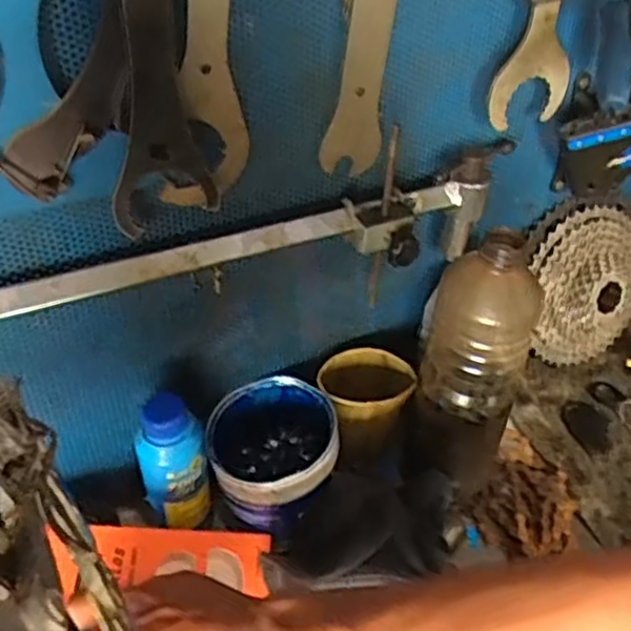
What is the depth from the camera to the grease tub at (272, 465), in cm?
57.9
